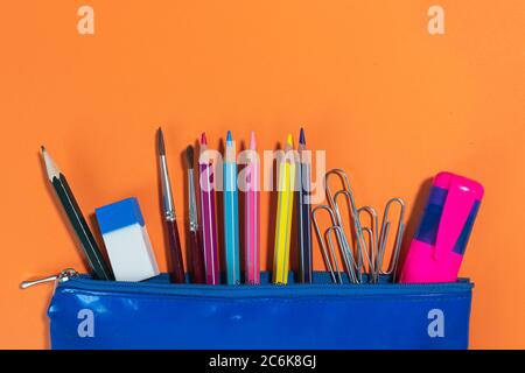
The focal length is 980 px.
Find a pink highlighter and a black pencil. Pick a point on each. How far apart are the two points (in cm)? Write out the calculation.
Pink highlighter: pixel (443, 230), depth ≈ 44.8 cm
Black pencil: pixel (77, 219), depth ≈ 45.2 cm
Gap across the image ≈ 16.9 cm
Depth gap = 45.2 - 44.8 = 0.4 cm
Total distance = √(gap across the image² + depth gap²) = √(16.9² + 0.4²) = 16.9 cm
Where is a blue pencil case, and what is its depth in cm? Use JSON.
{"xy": [258, 314], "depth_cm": 44.9}
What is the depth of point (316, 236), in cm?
48.4
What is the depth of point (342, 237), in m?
0.47
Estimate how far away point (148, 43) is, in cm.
47.4
